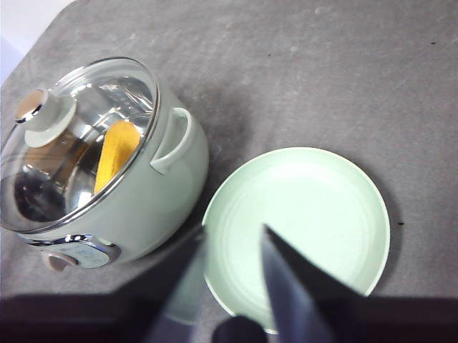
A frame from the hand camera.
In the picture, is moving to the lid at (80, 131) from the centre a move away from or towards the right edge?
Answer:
Away from.
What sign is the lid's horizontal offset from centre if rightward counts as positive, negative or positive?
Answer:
Negative.
